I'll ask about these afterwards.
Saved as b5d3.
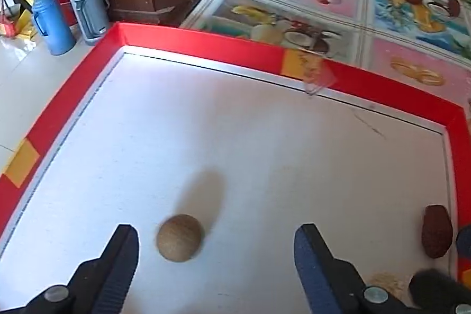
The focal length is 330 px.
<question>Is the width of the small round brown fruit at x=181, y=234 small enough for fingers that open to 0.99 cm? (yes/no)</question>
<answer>No.</answer>
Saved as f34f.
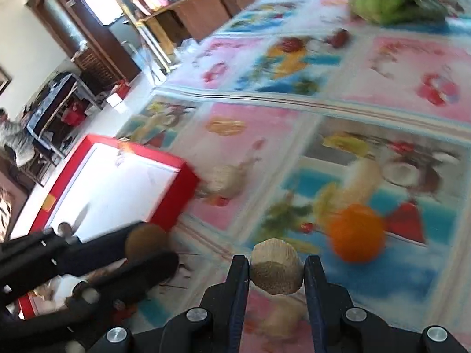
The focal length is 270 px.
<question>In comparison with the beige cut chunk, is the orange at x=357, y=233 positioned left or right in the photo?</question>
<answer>Right.</answer>
